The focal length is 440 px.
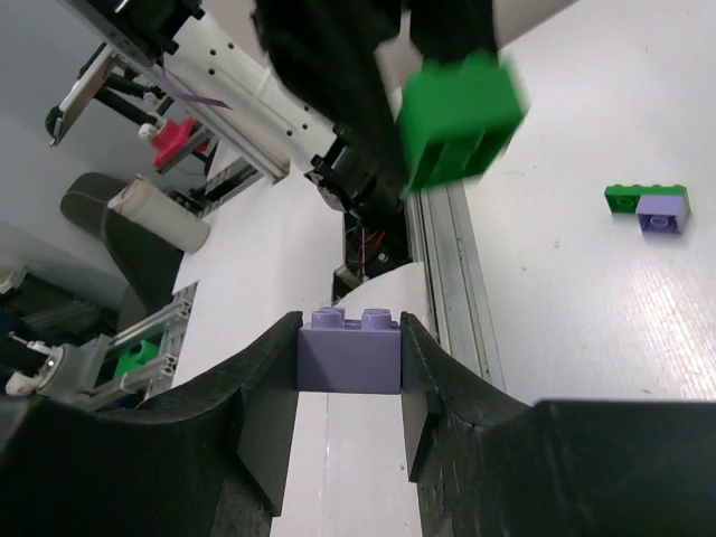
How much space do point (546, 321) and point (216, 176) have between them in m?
0.984

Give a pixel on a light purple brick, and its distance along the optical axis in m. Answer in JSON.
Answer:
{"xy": [349, 356], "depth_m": 0.131}

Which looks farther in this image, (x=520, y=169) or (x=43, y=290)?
(x=43, y=290)

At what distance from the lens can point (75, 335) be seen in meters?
2.822

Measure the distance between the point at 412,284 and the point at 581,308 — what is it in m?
0.195

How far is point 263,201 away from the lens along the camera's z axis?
909 mm

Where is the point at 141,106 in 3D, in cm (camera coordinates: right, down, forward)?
(-77.9, -54.6, 149.8)

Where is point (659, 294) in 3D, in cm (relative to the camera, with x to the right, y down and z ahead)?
(24.6, 2.5, 36.6)

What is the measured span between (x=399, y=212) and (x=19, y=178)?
8.671 ft

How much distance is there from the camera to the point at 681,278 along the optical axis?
0.362 m

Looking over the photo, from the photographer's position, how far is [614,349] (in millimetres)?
366

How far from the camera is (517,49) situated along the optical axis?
25.87 inches

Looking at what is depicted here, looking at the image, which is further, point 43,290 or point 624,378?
point 43,290

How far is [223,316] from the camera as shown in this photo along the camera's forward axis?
77.8 centimetres

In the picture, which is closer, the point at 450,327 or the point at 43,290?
the point at 450,327

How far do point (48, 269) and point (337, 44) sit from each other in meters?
3.045

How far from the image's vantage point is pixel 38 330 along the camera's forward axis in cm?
256.1

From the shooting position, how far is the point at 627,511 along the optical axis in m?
0.029
